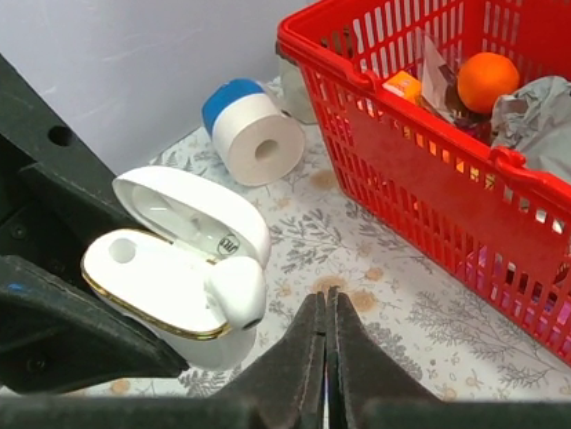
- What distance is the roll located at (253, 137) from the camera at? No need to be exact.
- 70 cm.
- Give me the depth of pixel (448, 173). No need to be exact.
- 46 cm.
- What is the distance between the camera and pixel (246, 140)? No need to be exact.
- 70 cm.
